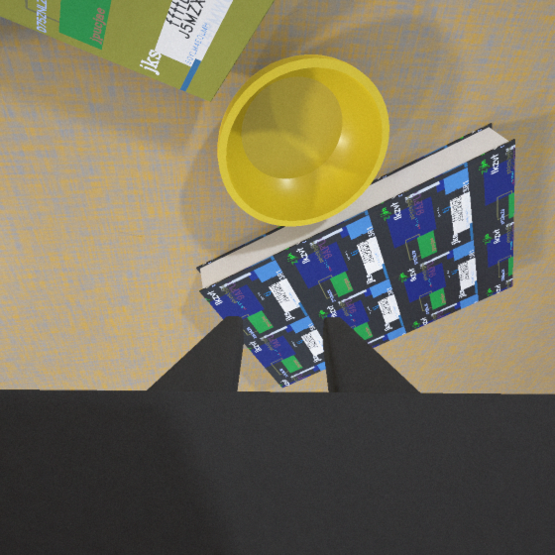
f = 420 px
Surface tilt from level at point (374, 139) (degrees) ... 80
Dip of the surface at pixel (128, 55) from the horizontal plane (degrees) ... 35
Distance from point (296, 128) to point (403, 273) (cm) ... 12.8
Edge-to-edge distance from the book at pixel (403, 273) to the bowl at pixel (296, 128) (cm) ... 1.4
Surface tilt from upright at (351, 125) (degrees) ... 41
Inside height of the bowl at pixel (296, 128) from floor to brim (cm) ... 2.6
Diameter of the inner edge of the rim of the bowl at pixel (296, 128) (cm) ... 7.8
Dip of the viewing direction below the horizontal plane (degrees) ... 46
